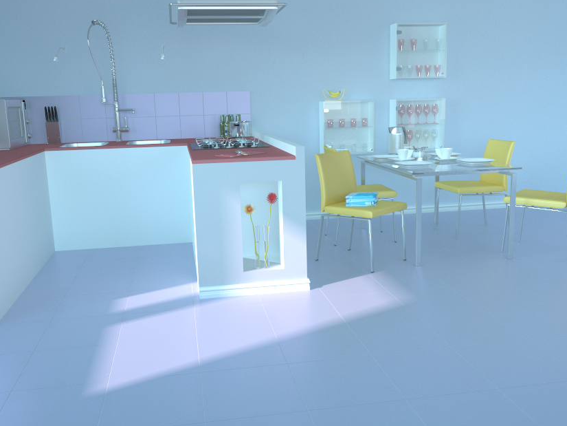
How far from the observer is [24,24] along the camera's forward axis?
473 centimetres

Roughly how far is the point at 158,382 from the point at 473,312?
1.57 m

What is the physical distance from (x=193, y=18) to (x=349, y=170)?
140cm

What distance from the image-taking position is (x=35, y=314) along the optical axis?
10.2 ft

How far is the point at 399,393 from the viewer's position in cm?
218

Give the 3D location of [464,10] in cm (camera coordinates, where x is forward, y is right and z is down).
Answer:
(531, 157, -175)

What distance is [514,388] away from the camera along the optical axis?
2202mm

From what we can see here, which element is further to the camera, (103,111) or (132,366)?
(103,111)

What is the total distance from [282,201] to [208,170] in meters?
0.43

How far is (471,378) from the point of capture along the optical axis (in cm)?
229

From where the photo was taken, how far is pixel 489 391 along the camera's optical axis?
2.19 metres

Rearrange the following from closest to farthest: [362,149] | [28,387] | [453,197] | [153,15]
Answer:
[28,387]
[153,15]
[362,149]
[453,197]

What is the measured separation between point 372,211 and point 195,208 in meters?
1.08

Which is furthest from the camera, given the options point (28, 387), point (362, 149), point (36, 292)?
point (362, 149)

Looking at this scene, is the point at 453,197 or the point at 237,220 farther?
the point at 453,197

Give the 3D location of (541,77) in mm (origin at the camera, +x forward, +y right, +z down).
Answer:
(5541, 2336, -1227)

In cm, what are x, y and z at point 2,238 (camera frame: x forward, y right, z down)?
(319, -147, 13)

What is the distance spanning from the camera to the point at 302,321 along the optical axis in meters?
2.93

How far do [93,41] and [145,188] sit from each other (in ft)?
4.28

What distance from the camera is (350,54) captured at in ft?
17.1

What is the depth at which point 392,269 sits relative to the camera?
377cm

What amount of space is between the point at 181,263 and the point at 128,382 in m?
1.73

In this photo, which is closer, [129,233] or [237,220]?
[237,220]
